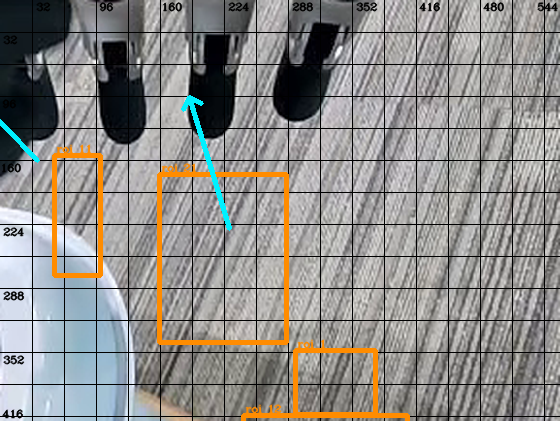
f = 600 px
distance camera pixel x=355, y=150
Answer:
~72.9 centimeters
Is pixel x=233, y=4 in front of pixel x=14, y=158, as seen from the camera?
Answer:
no
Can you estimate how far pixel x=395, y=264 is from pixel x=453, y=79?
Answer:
~23.0 centimeters
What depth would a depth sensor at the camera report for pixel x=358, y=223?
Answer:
~68.8 centimeters
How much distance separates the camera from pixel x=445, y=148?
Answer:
~70.6 centimeters
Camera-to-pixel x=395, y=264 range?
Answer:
~66.1 centimeters
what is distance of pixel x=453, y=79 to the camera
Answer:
~74.1 centimeters
